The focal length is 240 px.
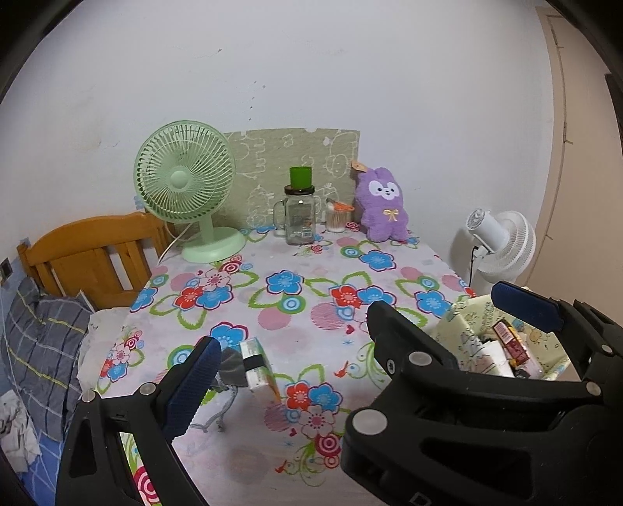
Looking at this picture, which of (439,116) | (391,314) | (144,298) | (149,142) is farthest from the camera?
(439,116)

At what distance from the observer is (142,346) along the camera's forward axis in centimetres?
30.3

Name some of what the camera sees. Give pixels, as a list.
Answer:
- cord [227,406]

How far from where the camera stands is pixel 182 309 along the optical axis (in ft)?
1.262

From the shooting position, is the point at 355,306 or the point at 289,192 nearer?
the point at 355,306

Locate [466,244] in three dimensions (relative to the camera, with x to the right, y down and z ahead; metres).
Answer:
(0.646, -0.117, 0.866)

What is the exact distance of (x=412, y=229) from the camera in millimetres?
784

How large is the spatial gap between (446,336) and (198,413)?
318mm

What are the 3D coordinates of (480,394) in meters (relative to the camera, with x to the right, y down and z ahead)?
(0.039, 0.029, 0.041)

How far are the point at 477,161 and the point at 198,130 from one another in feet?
2.938

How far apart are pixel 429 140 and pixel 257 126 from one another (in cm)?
52.5

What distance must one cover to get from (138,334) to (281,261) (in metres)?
0.334

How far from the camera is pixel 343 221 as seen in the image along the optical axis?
647 millimetres

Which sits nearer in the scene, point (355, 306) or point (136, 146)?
point (355, 306)

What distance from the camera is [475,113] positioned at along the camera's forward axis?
56.4 centimetres

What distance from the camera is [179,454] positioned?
0.588 ft

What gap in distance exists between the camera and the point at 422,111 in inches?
22.11

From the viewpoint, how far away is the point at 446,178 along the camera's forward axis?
0.697m
